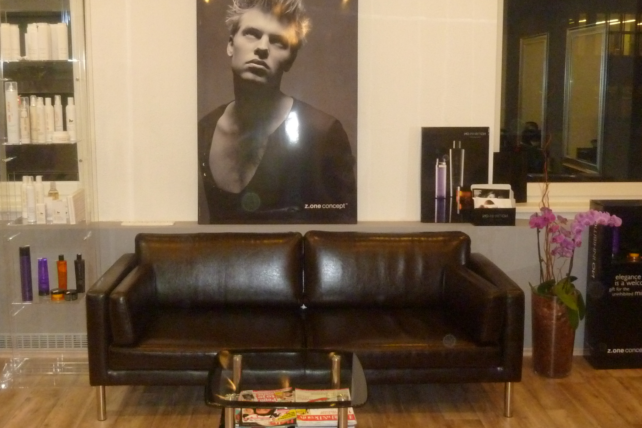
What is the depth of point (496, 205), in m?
4.260
